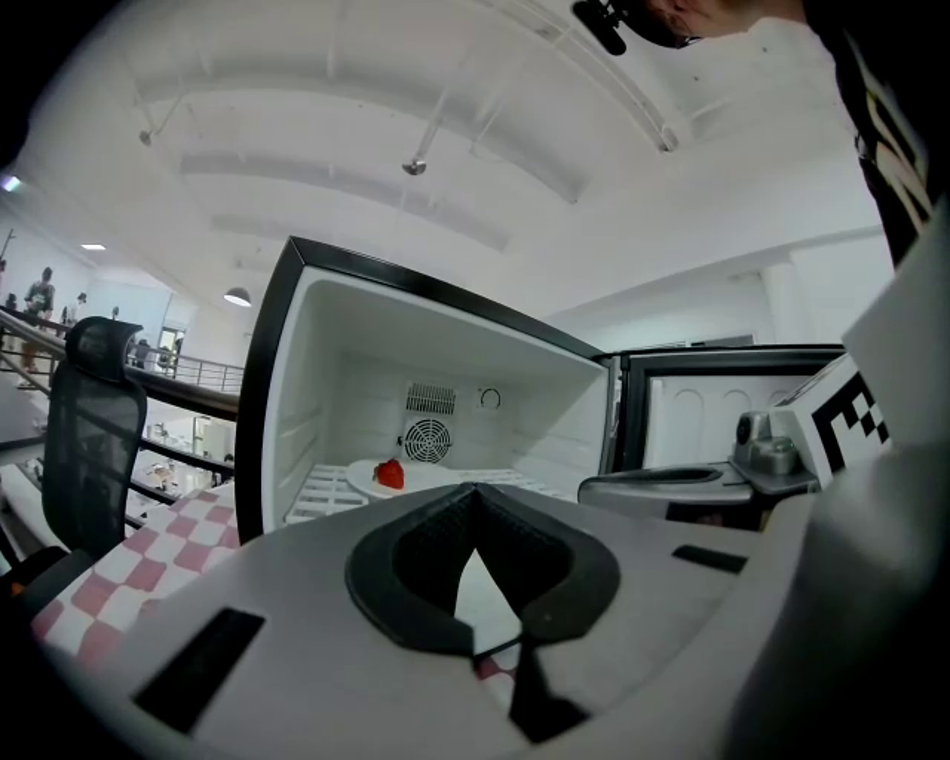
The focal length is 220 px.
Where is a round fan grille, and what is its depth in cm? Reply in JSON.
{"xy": [426, 441], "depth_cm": 36.0}
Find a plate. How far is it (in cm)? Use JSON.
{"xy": [423, 475], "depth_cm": 31.8}
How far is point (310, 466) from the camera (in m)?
0.23
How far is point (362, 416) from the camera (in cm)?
32.7
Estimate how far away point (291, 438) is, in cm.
14.8
